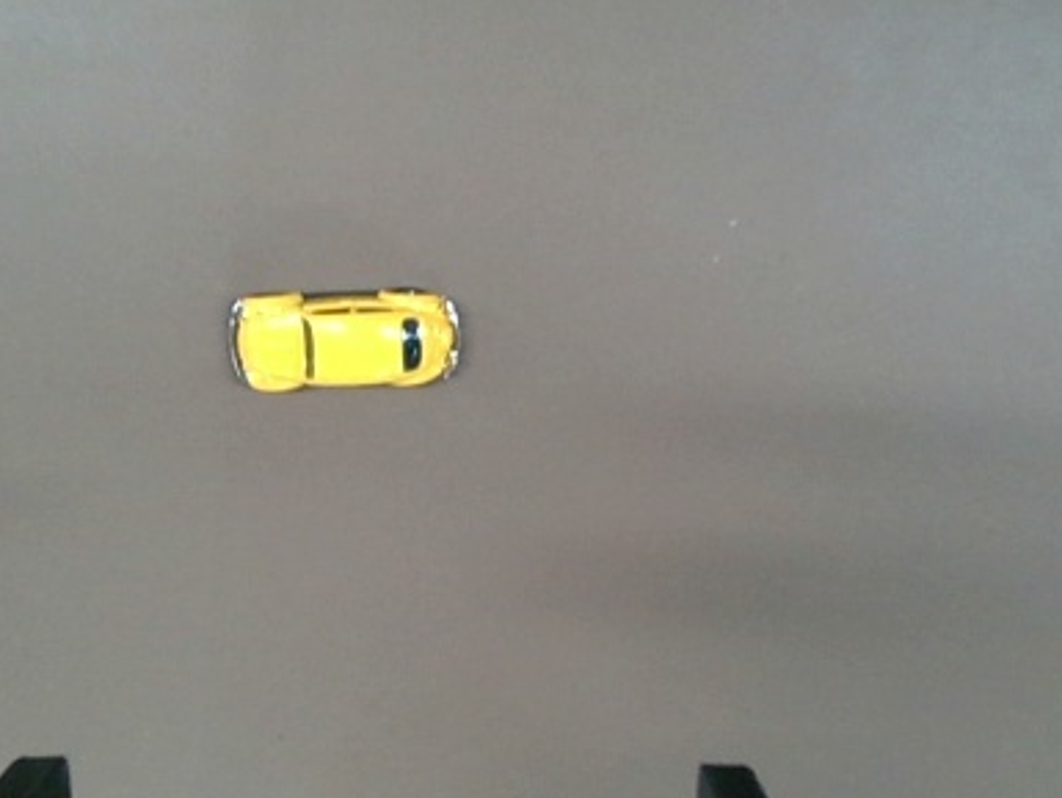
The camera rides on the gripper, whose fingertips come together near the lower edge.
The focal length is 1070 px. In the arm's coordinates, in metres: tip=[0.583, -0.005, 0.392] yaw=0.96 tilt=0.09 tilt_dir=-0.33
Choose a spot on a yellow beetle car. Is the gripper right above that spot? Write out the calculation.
Yellow beetle car: pixel (393, 338)
Going straight down, the gripper lands at: (416, 373)
Error right in the image ~ -0.010 m
Error up in the image ~ 0.018 m
Image right, in the arm's axes = (cos(yaw), sin(yaw)) = (cos(0.96), sin(0.96)) = (0.574, 0.819)
Image up, in the arm's axes = (-sin(yaw), cos(yaw)) = (-0.819, 0.574)
Move = error right * image right + error up * image up = -0.010 * (0.574, 0.819) + 0.018 * (-0.819, 0.574) = (-0.020, 0.002) m
Target = tip + move = (0.583, -0.005) + (-0.020, 0.002) = (0.563, -0.003) m
Distance to move = sqrt((-0.020)**2 + 0.002**2) = 0.02010 m
Lined up (within 0.02 m)? 0.02010 >= 0.02, so no
